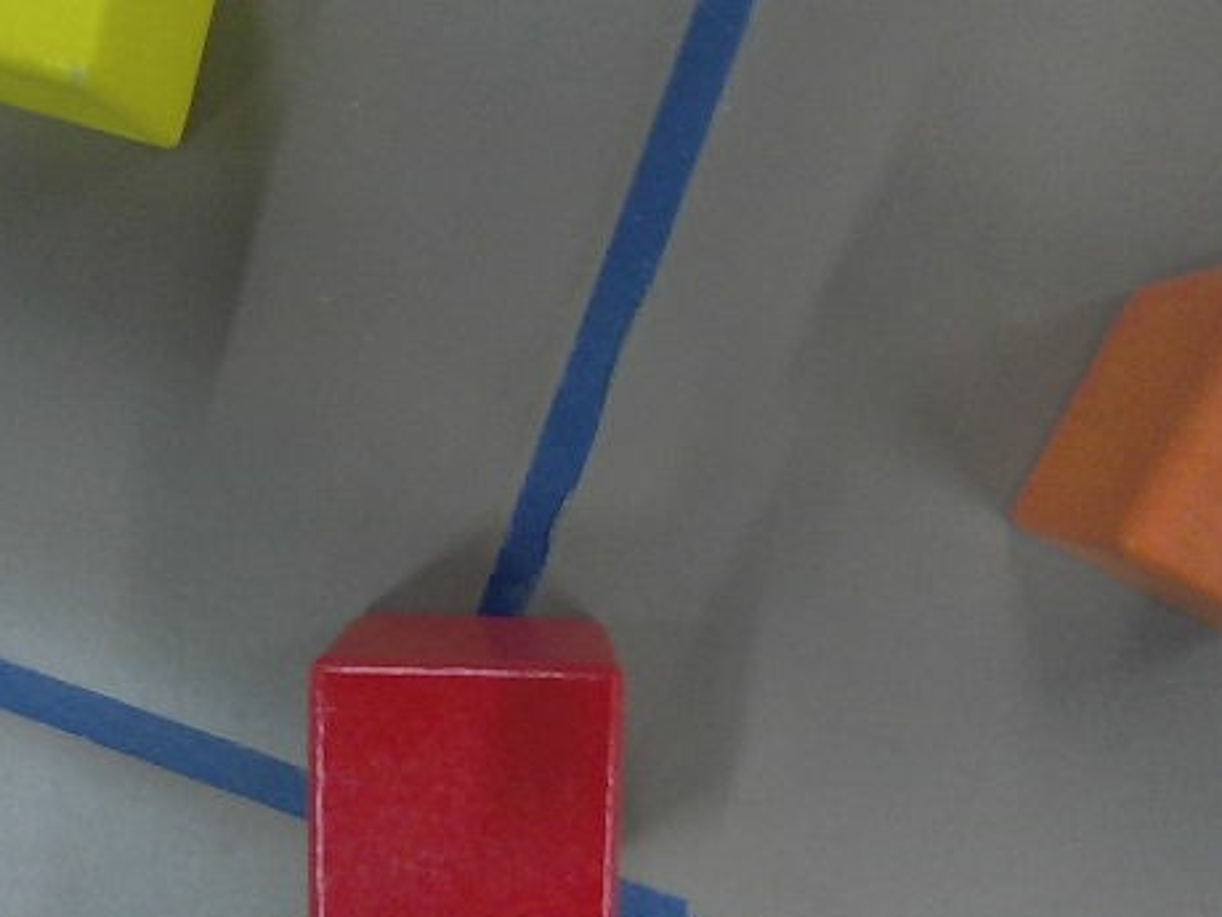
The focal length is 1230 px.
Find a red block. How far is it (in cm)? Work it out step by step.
Position in the image: (466, 734)
Edge pixels: (311, 783), (616, 792)
Apparent size = sqrt((616 - 311)^2 + (792 - 783)^2) = 305 px
True size: about 4.8 cm
Depth = focal length * true size / apparent size = 1230 * 4.8 / 305 = 19.4 cm
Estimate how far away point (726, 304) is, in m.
0.23
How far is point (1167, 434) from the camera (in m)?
0.18
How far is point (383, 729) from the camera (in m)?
0.19
